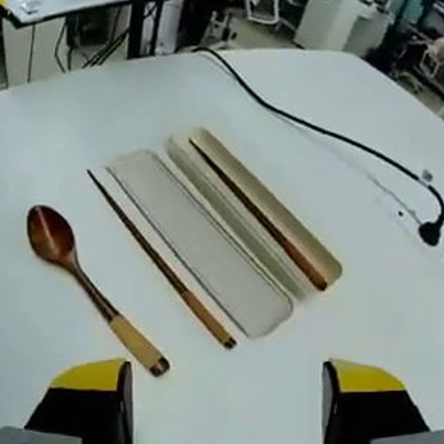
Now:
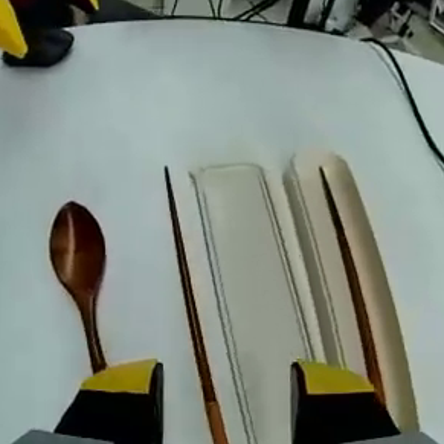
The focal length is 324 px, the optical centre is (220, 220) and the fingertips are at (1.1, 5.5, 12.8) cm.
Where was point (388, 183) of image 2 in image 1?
[242, 138]
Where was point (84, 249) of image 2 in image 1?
[56, 232]
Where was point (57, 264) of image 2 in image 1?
[38, 249]
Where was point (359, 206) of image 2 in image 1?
[227, 154]
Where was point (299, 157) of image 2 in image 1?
[175, 137]
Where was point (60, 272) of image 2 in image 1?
[43, 253]
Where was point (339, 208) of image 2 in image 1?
[214, 159]
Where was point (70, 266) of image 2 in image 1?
[52, 244]
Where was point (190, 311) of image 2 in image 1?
[146, 248]
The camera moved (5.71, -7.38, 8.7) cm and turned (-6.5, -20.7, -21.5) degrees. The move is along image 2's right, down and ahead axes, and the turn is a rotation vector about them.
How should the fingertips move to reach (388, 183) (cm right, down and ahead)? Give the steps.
Match in image 1: (242, 138)
Lens distortion: significant, but it mostly cancels in the depth
Without the rotation = (242, 138) rotated by (6.5, 20.7, 21.5) degrees = (411, 126)
Shift in y = 126 - 183 = -57 px
Pixels from centre = 126 - 220 = -94 px
Depth = (focal length * move down - pixels from centre * move ahead) / shift = (324 * (-7.38) - (-94) * 8.7) / (-57) = (-2391.12 - (-817.8)) / (-57) = -1573.32 / (-57) = 27.6 cm
Right of the camera: about 16.0 cm
Down from the camera: about -3.5 cm
From the fingertips = (right, down, depth) - fingertips = (16.0, -3.5, 27.6) - (1.1, 5.5, 12.8) = (14.9, -9.0, 14.8) cm
Would the fingertips close on that exact spot? no
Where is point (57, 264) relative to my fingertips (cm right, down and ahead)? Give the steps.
Match in image 1: (38, 249)
Lens distortion: significant, but it mostly cancels in the depth
Without the rotation = (38, 249) rotated by (6.5, 20.7, 21.5) degrees = (176, 171)
Shift in x = 176 - 57 = 119 px
Pixels from centre = 176 - 220 = -44 px
Depth = (focal length * move right - pixels from centre * move ahead) / shift = (324 * 5.71 - (-44) * 8.7) / 119 = (1850.04 - (-382.8)) / 119 = 2232.84 / 119 = 18.8 cm
Right of the camera: about -10.5 cm
Down from the camera: about 2.8 cm
From the fingertips = (right, down, depth) - fingertips = (-10.5, 2.8, 18.8) - (1.1, 5.5, 12.8) = (-11.6, -2.7, 6.0) cm
Would the fingertips close on that exact spot? no
